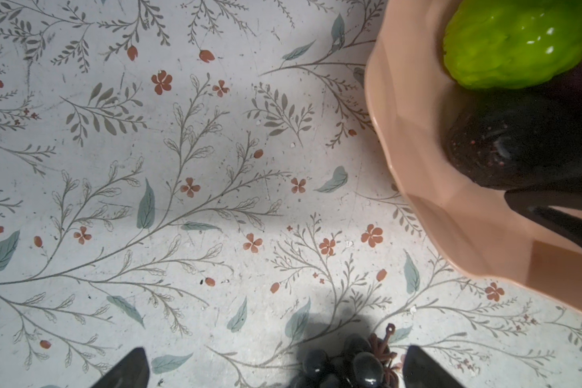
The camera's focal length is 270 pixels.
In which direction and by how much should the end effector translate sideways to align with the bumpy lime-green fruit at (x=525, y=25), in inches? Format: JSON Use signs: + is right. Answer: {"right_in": 5.4}
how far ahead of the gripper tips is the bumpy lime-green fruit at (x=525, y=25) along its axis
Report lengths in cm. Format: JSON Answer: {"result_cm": 10.8}
